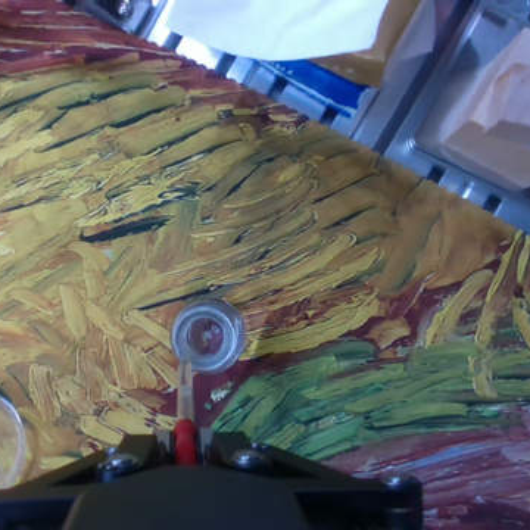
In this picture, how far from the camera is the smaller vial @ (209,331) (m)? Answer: Looks like 0.38 metres.
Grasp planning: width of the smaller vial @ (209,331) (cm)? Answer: 4 centimetres or so.
